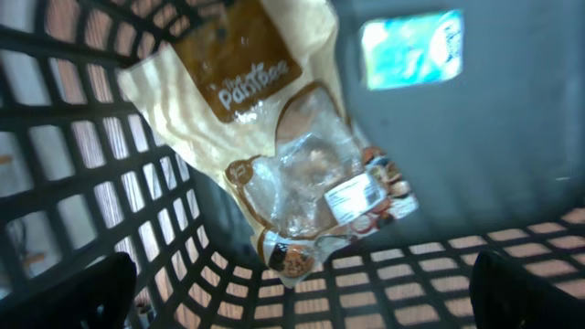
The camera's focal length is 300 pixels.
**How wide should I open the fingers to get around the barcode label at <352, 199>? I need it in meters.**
Approx. 0.046m.

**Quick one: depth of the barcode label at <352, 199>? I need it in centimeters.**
Approx. 25.6cm.

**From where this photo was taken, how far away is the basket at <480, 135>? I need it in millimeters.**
Approx. 270mm.

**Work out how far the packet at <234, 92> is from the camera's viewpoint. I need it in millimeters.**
Approx. 210mm.

